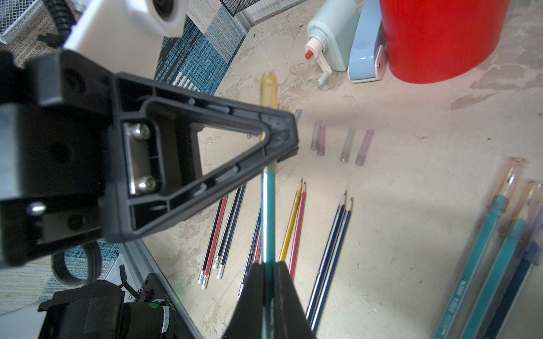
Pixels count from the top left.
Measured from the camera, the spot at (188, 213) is 89 millimetres away.
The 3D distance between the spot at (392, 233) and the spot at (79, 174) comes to 243 millimetres.
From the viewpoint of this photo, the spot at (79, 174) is 75 millimetres away.
